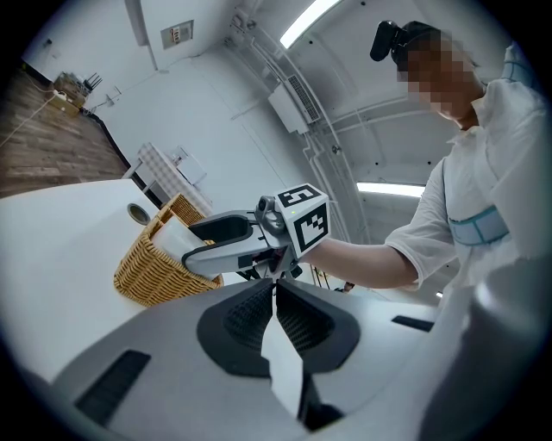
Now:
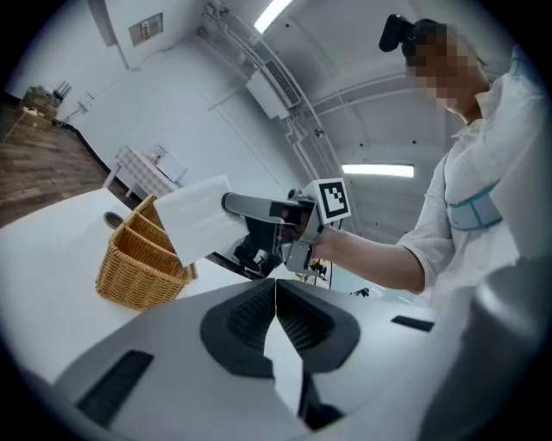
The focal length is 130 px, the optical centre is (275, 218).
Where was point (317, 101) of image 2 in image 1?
[336, 118]
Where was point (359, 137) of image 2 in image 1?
[375, 156]
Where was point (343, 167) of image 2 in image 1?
[358, 185]
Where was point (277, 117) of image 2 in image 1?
[296, 132]
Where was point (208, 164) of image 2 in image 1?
[226, 171]
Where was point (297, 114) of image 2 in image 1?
[315, 130]
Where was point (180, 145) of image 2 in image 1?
[201, 150]
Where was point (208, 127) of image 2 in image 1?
[229, 135]
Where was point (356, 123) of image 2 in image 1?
[373, 142]
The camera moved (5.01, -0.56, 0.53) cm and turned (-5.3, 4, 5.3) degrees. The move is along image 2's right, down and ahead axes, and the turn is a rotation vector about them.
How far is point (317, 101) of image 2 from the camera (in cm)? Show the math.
Match in image 1: (336, 118)
Lens distortion: too large to triangulate
Depth by eye ≈ 175.8 cm
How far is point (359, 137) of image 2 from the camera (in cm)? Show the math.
Match in image 1: (375, 156)
Lens distortion: too large to triangulate
Depth by eye ≈ 207.3 cm
